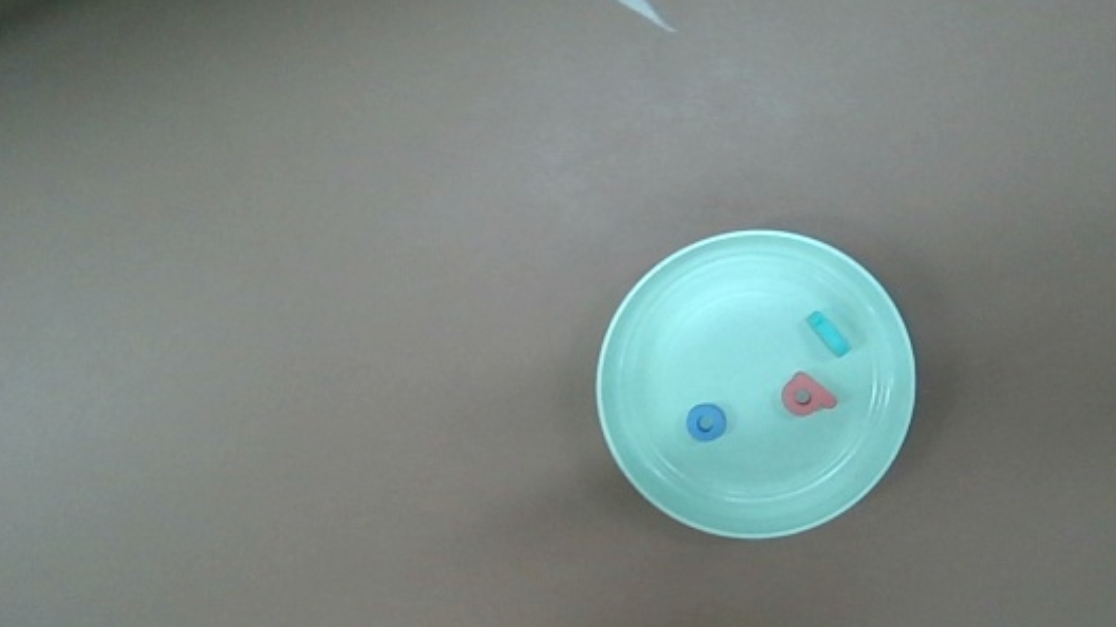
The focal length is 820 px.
Quick check: width of the round pale mint-green plate at pixel (710, 327)? 19.5 cm.
What distance is the round pale mint-green plate at pixel (710, 327) from the camera at? 52.5 cm.
